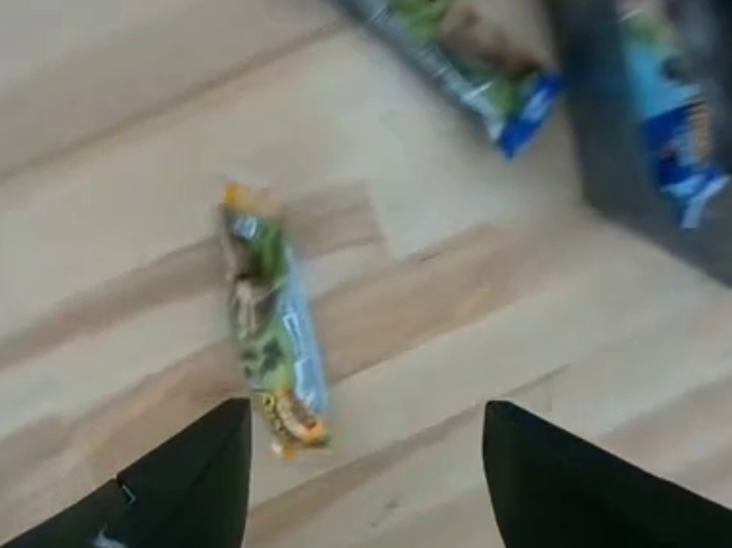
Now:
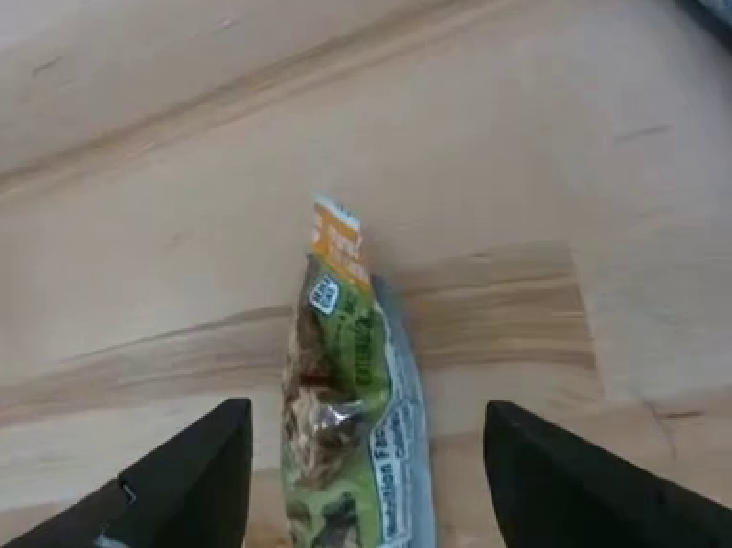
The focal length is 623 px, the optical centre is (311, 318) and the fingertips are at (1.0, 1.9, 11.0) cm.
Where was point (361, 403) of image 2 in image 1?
[276, 283]
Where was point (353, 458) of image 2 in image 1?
[272, 317]
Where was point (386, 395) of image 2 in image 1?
[287, 277]
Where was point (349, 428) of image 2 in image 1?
[270, 299]
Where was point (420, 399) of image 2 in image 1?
[300, 277]
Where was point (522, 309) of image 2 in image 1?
[345, 217]
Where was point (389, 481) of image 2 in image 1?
[293, 326]
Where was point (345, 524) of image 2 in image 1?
[276, 354]
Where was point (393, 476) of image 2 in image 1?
[294, 323]
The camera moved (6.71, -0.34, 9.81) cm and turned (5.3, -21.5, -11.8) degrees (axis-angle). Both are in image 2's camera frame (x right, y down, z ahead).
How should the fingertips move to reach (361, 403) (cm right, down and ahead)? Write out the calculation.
In image 1: (276, 283)
Lens distortion: small
With the camera's turn undone = (276, 283) rotated by (-5.3, 21.5, 11.8) degrees = (518, 359)
Parallax in x = 518 - 361 = 157 px
Pixels from centre = 518 - 311 = 207 px
Depth = (focal length * move right - pixels from centre * move ahead) / parallax = (623 * 6.71 - 207 * 9.81) / 157 = (4180.33 - 2030.67) / 157 = 2149.66 / 157 = 13.7 cm
Right of the camera = (x - centre x) * depth / focal length = (361 - 311) * 13.7 / 623 = 1.1 cm
Down from the camera = (y - centre y) * depth / focal length = (403 - 318) * 13.7 / 623 = 1.9 cm
From the fingertips = (right, down, depth) - fingertips = (1.1, 1.9, 13.7) - (1.0, 1.9, 11.0) = (0.1, 0.0, 2.7) cm
Between the fingers? no
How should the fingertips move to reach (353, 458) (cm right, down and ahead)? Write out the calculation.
In image 1: (272, 317)
Lens distortion: small
With the camera's turn undone = (272, 317) rotated by (-5.3, 21.5, 11.8) degrees = (506, 393)
Parallax in x = 506 - 353 = 153 px
Pixels from centre = 506 - 311 = 195 px
Depth = (focal length * move right - pixels from centre * move ahead) / parallax = (623 * 6.71 - 195 * 9.81) / 153 = (4180.33 - 1912.95) / 153 = 2267.38 / 153 = 14.8 cm
Right of the camera = (x - centre x) * depth / focal length = (353 - 311) * 14.8 / 623 = 1.0 cm
Down from the camera = (y - centre y) * depth / focal length = (458 - 318) * 14.8 / 623 = 3.3 cm
From the fingertips = (right, down, depth) - fingertips = (1.0, 3.3, 14.8) - (1.0, 1.9, 11.0) = (0.0, 1.4, 3.8) cm
Between the fingers? no
